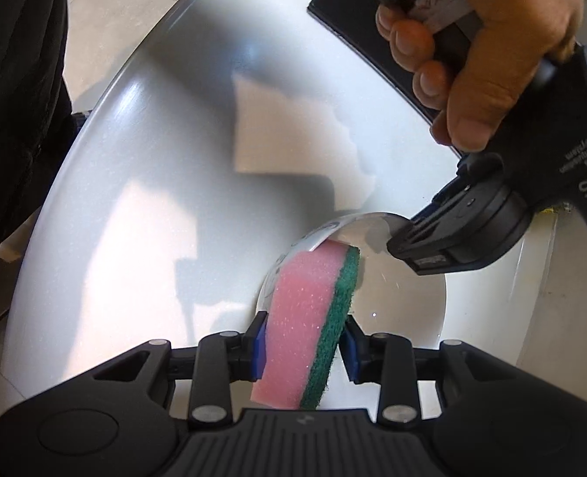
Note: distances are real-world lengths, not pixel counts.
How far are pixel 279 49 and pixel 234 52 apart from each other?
0.04 metres

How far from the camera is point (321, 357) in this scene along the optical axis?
0.11 m

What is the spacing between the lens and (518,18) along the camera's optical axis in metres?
0.06

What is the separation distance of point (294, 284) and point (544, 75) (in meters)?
0.12

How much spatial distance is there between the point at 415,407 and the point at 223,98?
0.21 meters

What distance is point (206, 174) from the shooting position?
20.9 cm

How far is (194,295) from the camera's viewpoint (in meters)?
0.21

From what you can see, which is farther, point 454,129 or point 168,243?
point 168,243

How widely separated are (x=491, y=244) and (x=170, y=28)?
0.23 meters

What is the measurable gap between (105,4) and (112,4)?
29mm

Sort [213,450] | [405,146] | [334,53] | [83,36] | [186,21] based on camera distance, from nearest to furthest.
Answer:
[213,450]
[186,21]
[334,53]
[405,146]
[83,36]

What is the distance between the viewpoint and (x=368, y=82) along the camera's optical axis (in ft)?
0.88

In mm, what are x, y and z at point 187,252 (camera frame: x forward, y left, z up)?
(206, 70, -9)

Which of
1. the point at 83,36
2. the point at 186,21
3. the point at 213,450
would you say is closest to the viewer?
the point at 213,450

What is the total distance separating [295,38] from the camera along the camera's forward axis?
0.23 m

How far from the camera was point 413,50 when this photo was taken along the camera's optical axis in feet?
0.32

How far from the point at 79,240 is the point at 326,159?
0.19 meters

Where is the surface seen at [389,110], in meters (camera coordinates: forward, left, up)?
(0.282, -0.091, 0.121)

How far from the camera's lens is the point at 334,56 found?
0.25 meters

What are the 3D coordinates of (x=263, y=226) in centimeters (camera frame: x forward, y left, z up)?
(23.0, 2.1, 0.9)

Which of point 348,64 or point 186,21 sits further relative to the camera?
point 348,64

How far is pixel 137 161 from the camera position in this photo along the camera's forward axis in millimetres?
186

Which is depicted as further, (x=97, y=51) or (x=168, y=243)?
(x=97, y=51)
